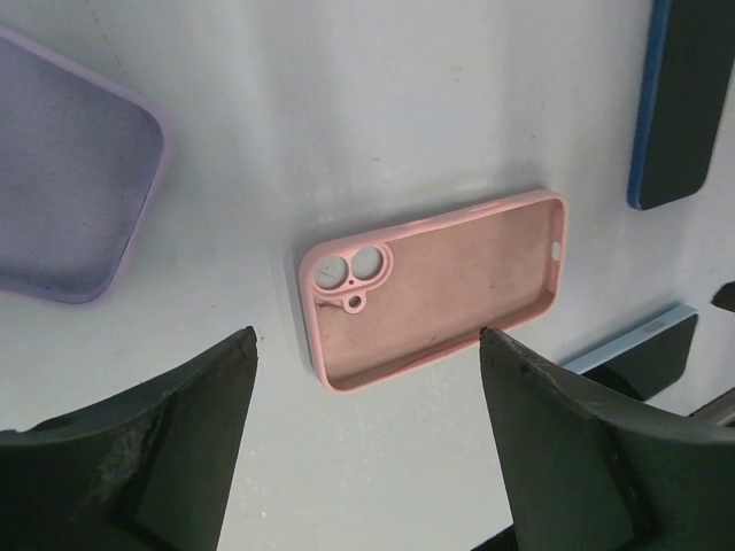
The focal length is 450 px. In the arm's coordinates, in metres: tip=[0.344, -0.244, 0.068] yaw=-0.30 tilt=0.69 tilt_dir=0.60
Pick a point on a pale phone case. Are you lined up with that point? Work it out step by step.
Pale phone case: pixel (461, 272)
Spot straight below the gripper: (311, 280)
Error right in the picture ≈ 0.082 m
Error up in the picture ≈ -0.011 m
Picture right, in the arm's axes = (cos(yaw), sin(yaw)) = (cos(-0.30), sin(-0.30)) = (0.955, -0.296)
Picture up, in the arm's axes = (-sin(yaw), cos(yaw)) = (0.296, 0.955)
Move = error right × picture right + error up × picture up = 0.082 × (0.955, -0.296) + (-0.011) × (0.296, 0.955) = (0.075, -0.035) m
New position = tip + move = (0.344, -0.244) + (0.075, -0.035) = (0.419, -0.279) m
Distance to move = √(0.075² + (-0.035)²) = 0.083 m
Lined up (within 0.02 m)? 0.083 ≥ 0.02, so no
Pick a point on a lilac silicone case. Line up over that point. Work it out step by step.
Lilac silicone case: pixel (85, 149)
Spot straight below the gripper: (311, 280)
Error right in the picture ≈ -0.073 m
Error up in the picture ≈ 0.058 m
Picture right, in the arm's axes = (cos(yaw), sin(yaw)) = (cos(-0.30), sin(-0.30)) = (0.955, -0.296)
Picture up, in the arm's axes = (-sin(yaw), cos(yaw)) = (0.296, 0.955)
Move = error right × picture right + error up × picture up = -0.073 × (0.955, -0.296) + 0.058 × (0.296, 0.955) = (-0.053, 0.077) m
New position = tip + move = (0.344, -0.244) + (-0.053, 0.077) = (0.291, -0.167) m
Distance to move = √((-0.053)² + 0.077²) = 0.093 m
Lined up before moving (within 0.02 m)? 0.093 ≥ 0.02, so no
